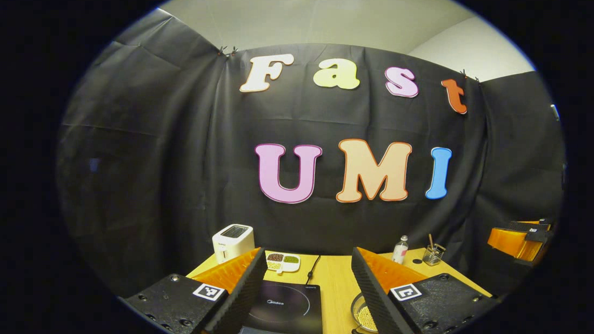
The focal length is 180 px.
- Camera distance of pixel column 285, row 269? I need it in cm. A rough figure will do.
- 59 centimeters
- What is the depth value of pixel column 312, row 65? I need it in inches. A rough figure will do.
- 31 inches
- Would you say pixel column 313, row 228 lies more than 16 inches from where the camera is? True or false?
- True
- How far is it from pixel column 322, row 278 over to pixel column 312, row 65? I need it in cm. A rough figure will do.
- 115 centimeters
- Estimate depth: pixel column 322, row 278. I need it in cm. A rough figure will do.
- 55 centimeters
